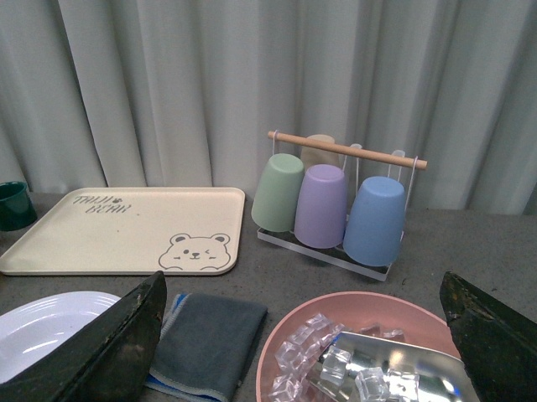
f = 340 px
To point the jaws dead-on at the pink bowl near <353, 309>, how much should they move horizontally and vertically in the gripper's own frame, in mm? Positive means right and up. 81, -201
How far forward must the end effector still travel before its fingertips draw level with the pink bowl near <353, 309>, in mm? 173
